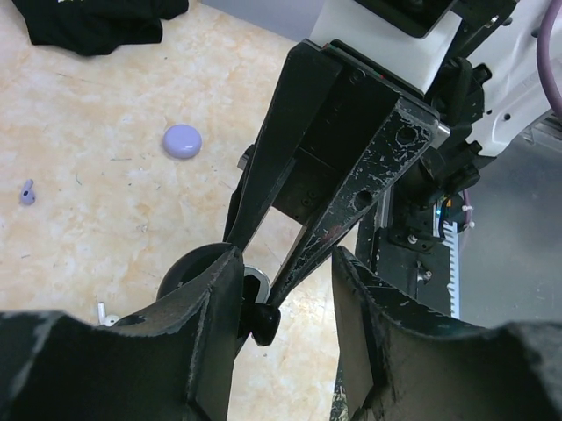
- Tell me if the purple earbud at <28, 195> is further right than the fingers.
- No
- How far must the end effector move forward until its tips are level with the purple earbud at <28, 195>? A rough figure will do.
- Approximately 169 millimetres.
